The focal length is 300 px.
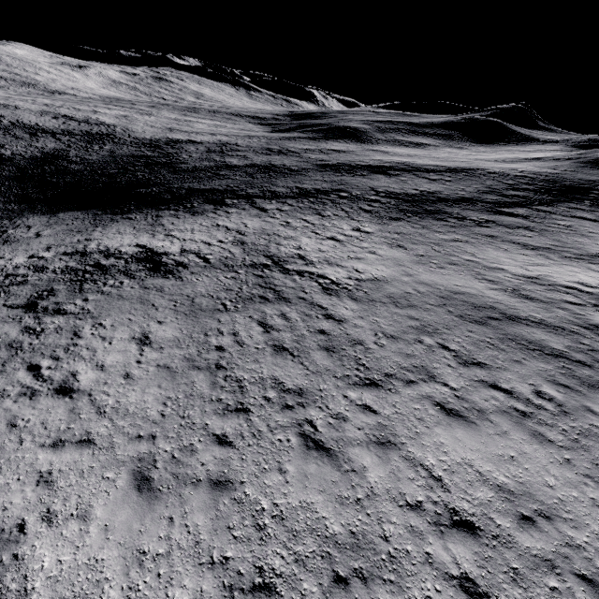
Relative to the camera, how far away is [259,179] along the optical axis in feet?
139

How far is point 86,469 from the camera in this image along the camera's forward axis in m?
7.33

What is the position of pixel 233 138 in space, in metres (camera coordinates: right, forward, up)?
(-16.80, 76.25, 40.87)

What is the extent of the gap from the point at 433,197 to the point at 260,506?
109 ft

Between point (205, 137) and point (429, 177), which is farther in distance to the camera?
point (205, 137)

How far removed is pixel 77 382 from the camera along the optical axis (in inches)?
397

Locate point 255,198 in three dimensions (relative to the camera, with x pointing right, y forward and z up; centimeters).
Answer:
(-508, 3425, 1151)

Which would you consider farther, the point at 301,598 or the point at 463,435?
the point at 463,435

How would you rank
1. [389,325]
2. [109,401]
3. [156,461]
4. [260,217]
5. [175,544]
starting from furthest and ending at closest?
[260,217] → [389,325] → [109,401] → [156,461] → [175,544]

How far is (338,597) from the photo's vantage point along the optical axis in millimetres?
5203

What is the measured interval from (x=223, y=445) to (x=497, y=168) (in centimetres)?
5265

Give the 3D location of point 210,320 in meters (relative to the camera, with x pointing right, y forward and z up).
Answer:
(-3.98, 13.34, -0.94)

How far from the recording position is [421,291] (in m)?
15.4

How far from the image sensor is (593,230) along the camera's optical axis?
23703mm

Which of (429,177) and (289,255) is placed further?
(429,177)

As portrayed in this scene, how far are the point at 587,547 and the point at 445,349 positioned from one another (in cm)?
617

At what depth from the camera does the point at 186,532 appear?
20.0 feet

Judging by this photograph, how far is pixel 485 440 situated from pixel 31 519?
35.2 feet

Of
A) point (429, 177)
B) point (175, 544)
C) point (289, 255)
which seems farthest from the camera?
point (429, 177)

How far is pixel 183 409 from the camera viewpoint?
8930mm

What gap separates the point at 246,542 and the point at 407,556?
3116 mm

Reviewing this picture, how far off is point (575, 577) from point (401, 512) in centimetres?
303

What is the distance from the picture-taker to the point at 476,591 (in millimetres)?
5262
